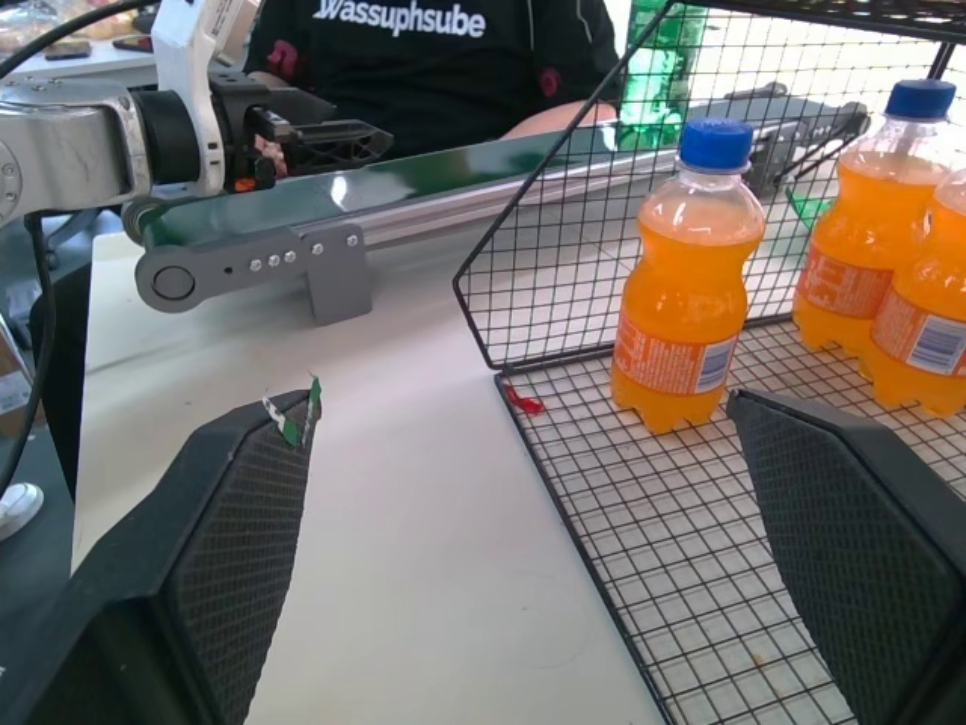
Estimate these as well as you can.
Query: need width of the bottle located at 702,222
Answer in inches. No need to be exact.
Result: 2
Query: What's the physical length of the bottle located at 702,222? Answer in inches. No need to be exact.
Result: 6
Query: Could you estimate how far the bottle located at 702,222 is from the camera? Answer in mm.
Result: 265
